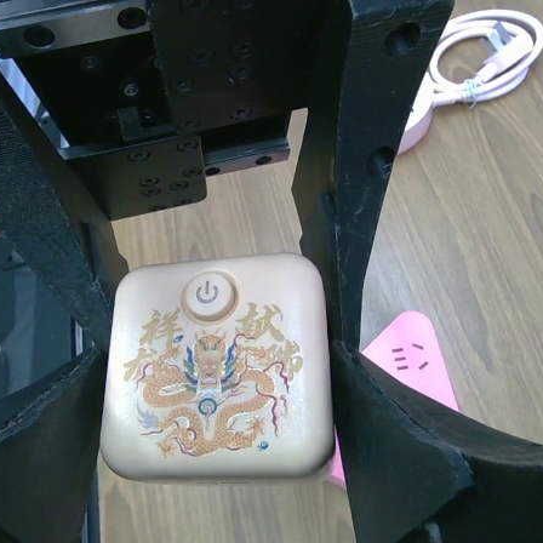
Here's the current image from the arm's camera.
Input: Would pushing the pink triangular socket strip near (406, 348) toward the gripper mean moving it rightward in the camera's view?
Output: no
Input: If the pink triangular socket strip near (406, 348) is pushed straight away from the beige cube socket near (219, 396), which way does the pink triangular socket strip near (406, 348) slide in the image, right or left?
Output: right
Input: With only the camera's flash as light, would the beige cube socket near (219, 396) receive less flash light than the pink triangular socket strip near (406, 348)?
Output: no
